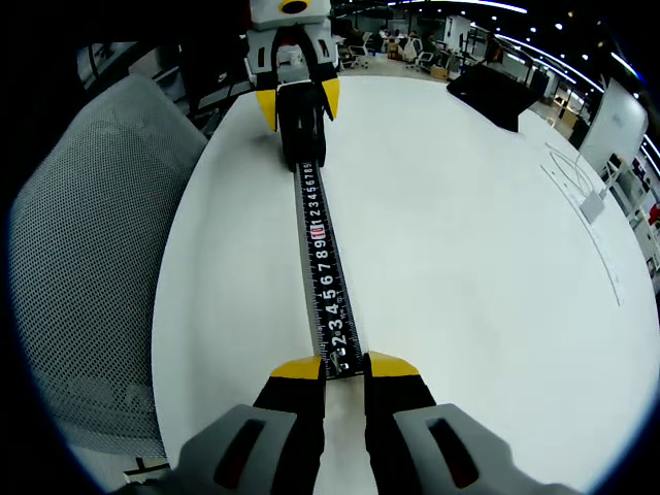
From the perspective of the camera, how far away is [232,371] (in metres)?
0.120

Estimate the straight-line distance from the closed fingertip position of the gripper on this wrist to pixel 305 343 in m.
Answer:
0.026

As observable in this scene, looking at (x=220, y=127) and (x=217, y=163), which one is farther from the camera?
(x=220, y=127)

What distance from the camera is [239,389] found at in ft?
0.373

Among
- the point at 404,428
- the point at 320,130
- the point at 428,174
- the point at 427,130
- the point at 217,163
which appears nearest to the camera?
the point at 404,428

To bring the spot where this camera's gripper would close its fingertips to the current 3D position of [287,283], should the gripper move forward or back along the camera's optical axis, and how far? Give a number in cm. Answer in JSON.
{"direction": "forward", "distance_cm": 2.8}

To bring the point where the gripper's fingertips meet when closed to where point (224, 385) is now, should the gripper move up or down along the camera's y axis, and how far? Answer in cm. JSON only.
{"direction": "down", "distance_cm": 2.8}

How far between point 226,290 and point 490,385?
210mm

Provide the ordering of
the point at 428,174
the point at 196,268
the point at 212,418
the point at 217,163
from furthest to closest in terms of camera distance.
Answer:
the point at 217,163 → the point at 428,174 → the point at 196,268 → the point at 212,418

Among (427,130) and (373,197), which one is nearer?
(373,197)

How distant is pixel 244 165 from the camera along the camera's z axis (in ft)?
0.765

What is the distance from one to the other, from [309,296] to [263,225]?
80 mm

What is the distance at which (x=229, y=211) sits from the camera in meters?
0.193

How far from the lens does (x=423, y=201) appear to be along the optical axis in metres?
0.192

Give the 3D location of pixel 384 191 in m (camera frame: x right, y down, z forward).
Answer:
(0.043, -0.059, 0.199)

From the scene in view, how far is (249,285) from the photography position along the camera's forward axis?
6.03 inches

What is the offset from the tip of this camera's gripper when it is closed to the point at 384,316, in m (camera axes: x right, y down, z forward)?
(0.026, -0.020, 0.014)

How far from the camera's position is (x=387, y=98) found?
0.344m

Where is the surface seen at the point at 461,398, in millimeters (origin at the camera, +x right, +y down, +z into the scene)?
(82, 97, 105)

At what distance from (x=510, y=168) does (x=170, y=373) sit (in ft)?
1.519

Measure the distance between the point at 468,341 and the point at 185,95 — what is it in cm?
161.3

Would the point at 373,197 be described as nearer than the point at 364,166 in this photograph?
Yes

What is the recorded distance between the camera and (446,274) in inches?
6.03

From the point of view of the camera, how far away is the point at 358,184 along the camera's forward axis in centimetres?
20.5

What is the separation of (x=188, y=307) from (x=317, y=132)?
0.640ft

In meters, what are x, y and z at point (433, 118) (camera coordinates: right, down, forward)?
(0.165, -0.235, 0.301)

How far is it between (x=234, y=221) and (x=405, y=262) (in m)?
0.154
